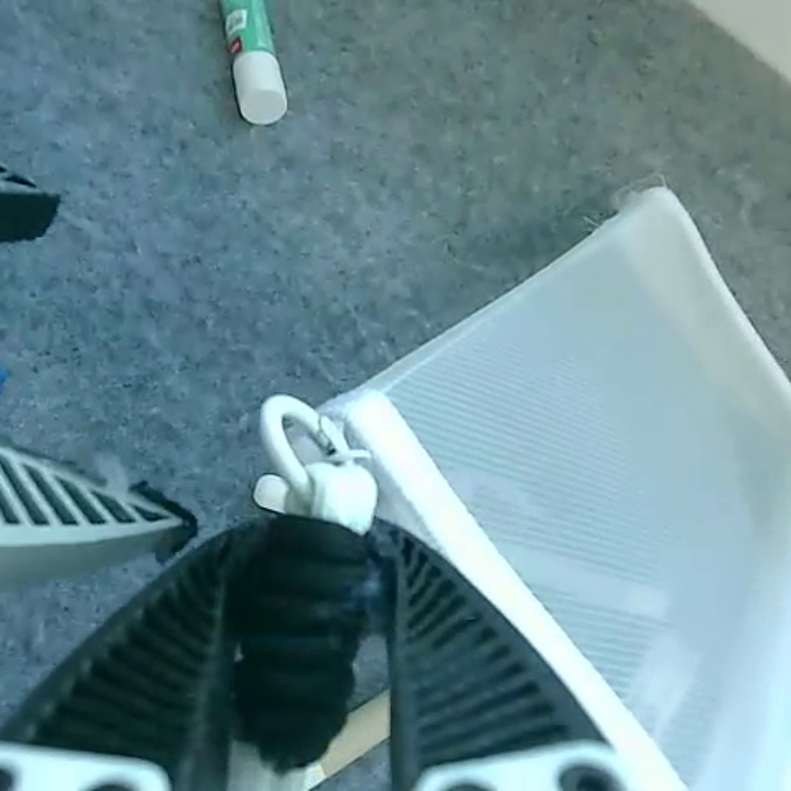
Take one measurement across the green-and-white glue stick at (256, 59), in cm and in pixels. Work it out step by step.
Real span ≈ 1.8 cm
Opposite edges: (232, 64), (274, 56)
Span in the image = √((274 − 232)² + (64 − 56)²) = 43 px
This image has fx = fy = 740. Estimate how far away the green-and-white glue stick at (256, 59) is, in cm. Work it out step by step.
Depth = focal length × real span ÷ span in the image = 740 × 1.8 ÷ 43 = 31.0 cm
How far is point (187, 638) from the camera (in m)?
0.096
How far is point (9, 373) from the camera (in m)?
0.249
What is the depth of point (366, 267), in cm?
29.5
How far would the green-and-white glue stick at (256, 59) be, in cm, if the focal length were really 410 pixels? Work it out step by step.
Depth = focal length × real span ÷ span in the image = 410 × 1.8 ÷ 43 = 17.2 cm
